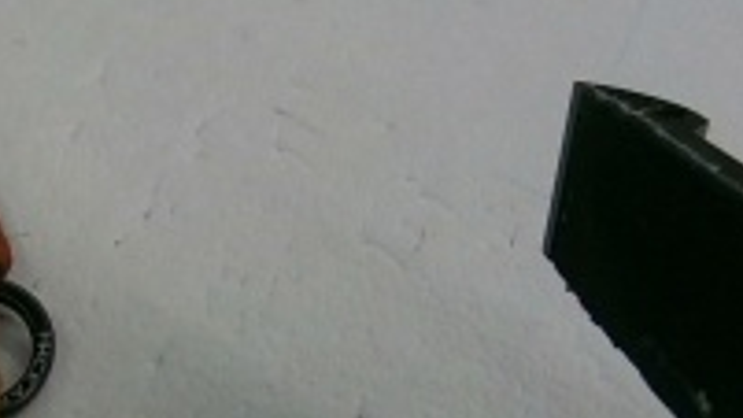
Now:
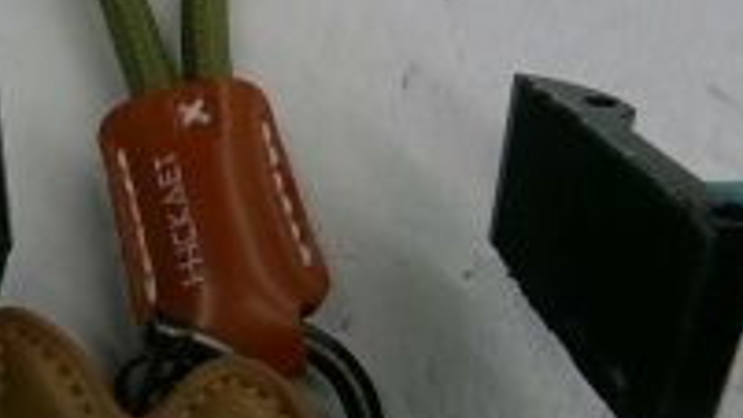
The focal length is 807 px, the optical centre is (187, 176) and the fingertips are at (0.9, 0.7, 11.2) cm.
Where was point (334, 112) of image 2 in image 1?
[24, 157]
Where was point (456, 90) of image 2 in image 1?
[107, 135]
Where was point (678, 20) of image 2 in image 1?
[254, 72]
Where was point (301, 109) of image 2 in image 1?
[1, 157]
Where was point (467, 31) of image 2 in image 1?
[115, 98]
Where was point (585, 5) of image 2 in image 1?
[194, 72]
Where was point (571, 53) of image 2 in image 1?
[185, 101]
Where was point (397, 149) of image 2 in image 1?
[69, 175]
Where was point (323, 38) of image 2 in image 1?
[17, 115]
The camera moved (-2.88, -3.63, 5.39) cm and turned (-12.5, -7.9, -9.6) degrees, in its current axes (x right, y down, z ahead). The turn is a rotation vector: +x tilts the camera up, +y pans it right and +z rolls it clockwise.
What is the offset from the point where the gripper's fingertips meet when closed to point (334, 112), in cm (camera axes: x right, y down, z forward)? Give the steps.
Match in image 1: (24, 157)
Lens distortion: small
With the camera's turn undone = (24, 157) rotated by (12.5, 7.9, 9.6) degrees = (154, -39)
Parallax in x = 154 − 334 = -180 px
Pixels from centre = 154 − 187 = -33 px
Depth = (focal length × move right − pixels from centre × move ahead) ÷ parallax = (807 × (-2.88) − (-33) × 5.39) ÷ (-180) = (-2324.16 − (-177.87)) ÷ (-180) = -2146.29 ÷ (-180) = 11.9 cm
Right of the camera = (x − centre x) × depth ÷ focal length = (334 − 187) × 11.9 ÷ 807 = 2.2 cm
Down from the camera = (y − centre y) × depth ÷ focal length = (112 − 176) × 11.9 ÷ 807 = -0.9 cm
Offset = (right, down, depth) − fingertips = (2.2, -0.9, 11.9) − (0.9, 0.7, 11.2) = (1.3, -1.6, 0.7) cm
Between the fingers? maybe
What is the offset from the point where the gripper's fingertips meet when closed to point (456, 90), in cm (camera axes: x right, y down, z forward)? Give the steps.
Match in image 1: (107, 135)
Lens distortion: small
With the camera's turn undone = (107, 135) rotated by (12.5, 7.9, 9.6) degrees = (241, -49)
Parallax in x = 241 − 456 = -215 px
Pixels from centre = 241 − 187 = 54 px
Depth = (focal length × move right − pixels from centre × move ahead) ÷ parallax = (807 × (-2.88) − 54 × 5.39) ÷ (-215) = (-2324.16 − 291.06) ÷ (-215) = -2615.22 ÷ (-215) = 12.2 cm
Right of the camera = (x − centre x) × depth ÷ focal length = (456 − 187) × 12.2 ÷ 807 = 4.1 cm
Down from the camera = (y − centre y) × depth ÷ focal length = (90 − 176) × 12.2 ÷ 807 = -1.3 cm
Offset = (right, down, depth) − fingertips = (4.1, -1.3, 12.2) − (0.9, 0.7, 11.2) = (3.2, -2.0, 1.0) cm
Between the fingers? maybe
